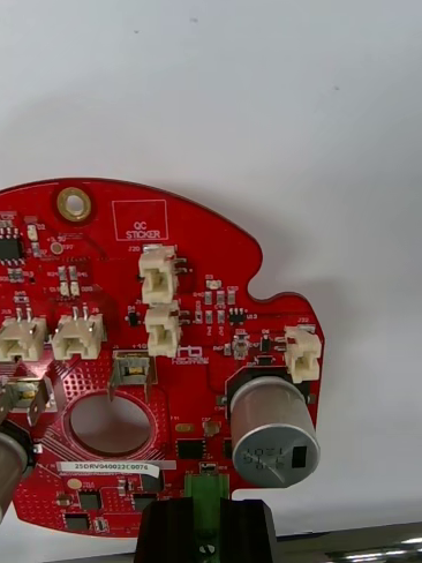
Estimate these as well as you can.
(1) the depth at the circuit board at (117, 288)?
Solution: 3.6 inches from the camera.
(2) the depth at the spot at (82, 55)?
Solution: 3.6 inches from the camera.
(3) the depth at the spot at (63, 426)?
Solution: 4.2 inches from the camera.
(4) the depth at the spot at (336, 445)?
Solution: 4.9 inches from the camera.
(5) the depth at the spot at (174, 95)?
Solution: 3.7 inches from the camera.
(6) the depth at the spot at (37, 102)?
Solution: 3.7 inches from the camera.
